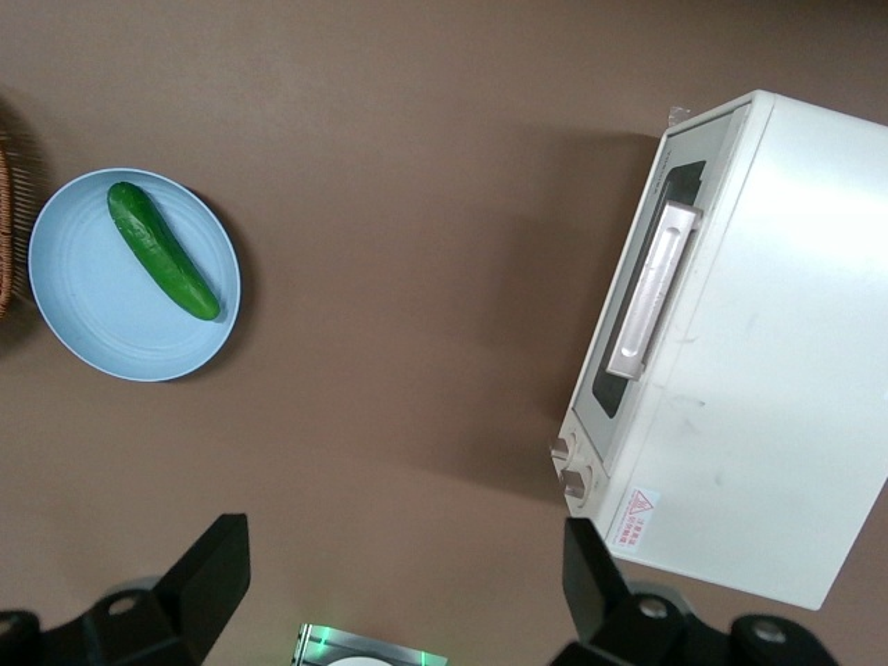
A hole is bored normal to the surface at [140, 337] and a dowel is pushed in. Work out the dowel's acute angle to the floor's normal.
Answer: ~1°
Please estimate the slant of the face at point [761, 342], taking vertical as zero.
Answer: ~89°
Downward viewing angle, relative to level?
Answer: ~78°
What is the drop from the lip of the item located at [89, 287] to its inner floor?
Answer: ~1.7cm
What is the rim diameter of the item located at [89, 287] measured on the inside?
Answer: ~21.4cm
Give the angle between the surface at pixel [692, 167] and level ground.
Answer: ~87°
